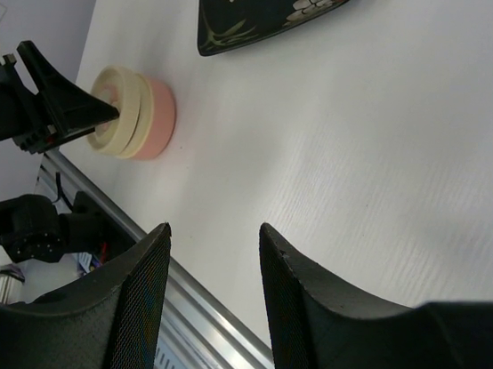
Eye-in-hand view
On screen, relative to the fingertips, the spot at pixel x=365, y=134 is higher.
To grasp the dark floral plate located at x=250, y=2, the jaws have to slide right.
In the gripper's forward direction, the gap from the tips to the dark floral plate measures 12 inches.
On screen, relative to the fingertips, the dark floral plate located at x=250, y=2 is higher.
